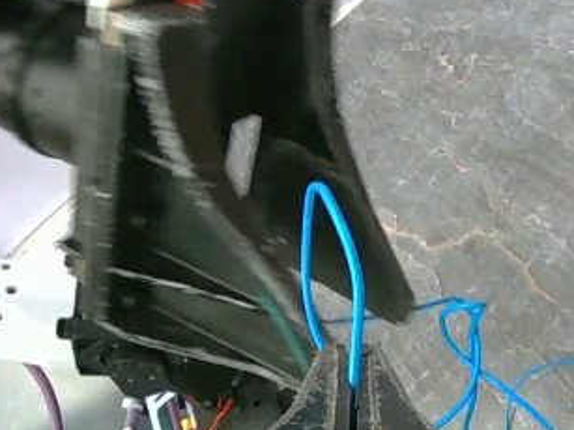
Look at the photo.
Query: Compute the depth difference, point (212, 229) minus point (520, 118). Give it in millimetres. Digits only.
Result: -289
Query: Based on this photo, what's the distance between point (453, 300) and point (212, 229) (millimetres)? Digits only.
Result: 293
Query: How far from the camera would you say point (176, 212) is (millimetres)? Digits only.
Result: 222
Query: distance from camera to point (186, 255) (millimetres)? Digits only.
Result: 228
